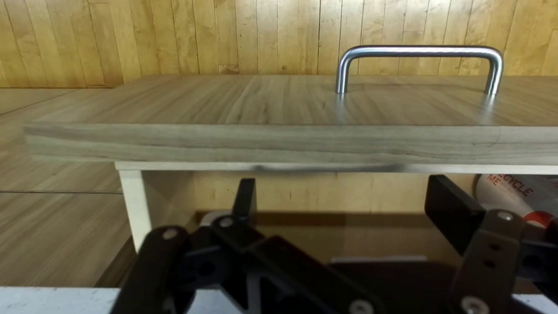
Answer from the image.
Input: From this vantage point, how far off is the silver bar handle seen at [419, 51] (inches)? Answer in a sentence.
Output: The depth of the silver bar handle seen at [419, 51] is 9.1in.
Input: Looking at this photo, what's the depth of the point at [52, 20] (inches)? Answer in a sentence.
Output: In this image, the depth of the point at [52, 20] is roughly 36.1in.
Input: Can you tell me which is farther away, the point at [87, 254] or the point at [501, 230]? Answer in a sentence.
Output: Of the point at [87, 254] and the point at [501, 230], the more distant from the viewpoint is the point at [87, 254].
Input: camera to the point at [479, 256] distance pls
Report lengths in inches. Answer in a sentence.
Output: The distance from the camera to the point at [479, 256] is 3.5in.
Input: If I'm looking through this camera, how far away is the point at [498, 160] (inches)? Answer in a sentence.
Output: Looking through the camera, the point at [498, 160] is about 6.0in away.
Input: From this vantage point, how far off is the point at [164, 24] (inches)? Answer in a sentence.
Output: Along the camera's viewing axis, the point at [164, 24] is 36.0in out.
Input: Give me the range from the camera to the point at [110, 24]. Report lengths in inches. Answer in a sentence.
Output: The distance between the lens and the point at [110, 24] is 36.2in.
